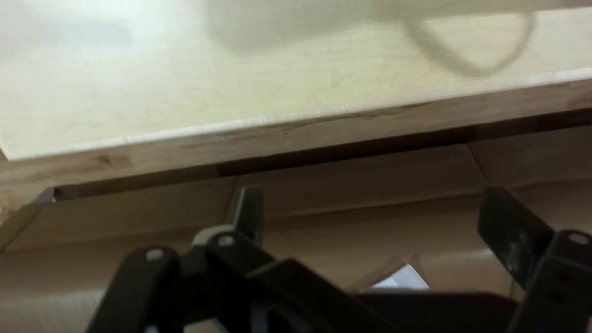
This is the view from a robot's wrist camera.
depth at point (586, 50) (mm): 512
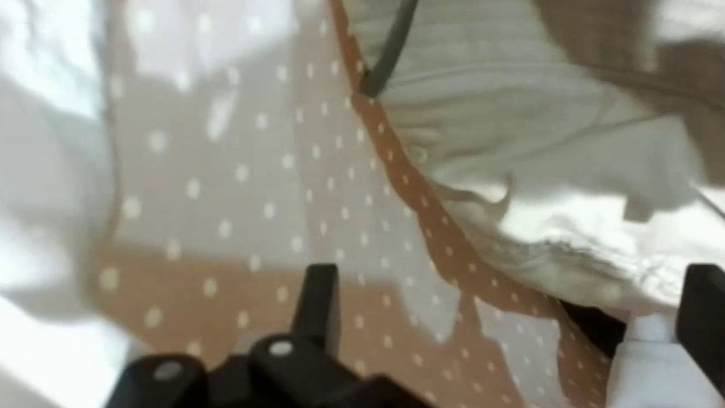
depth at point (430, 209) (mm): 273
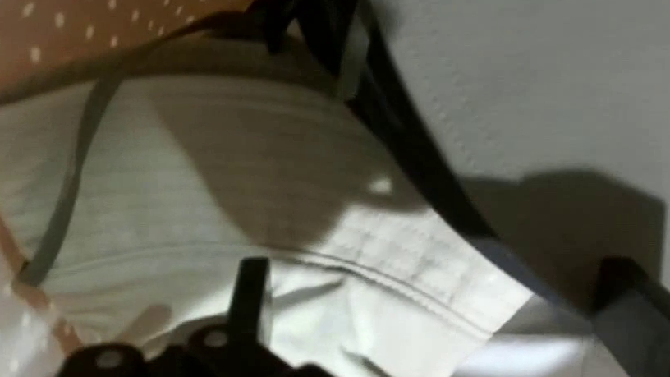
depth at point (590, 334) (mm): 226
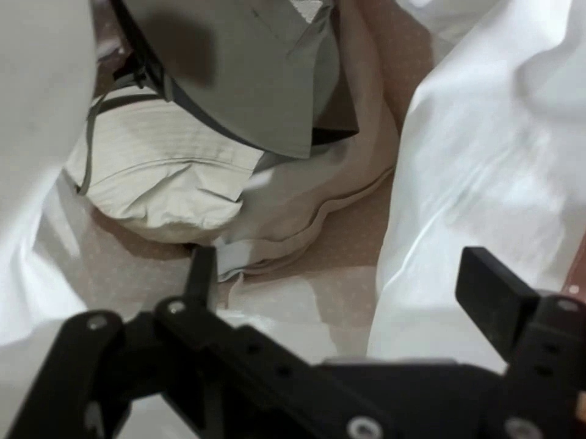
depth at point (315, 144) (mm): 431
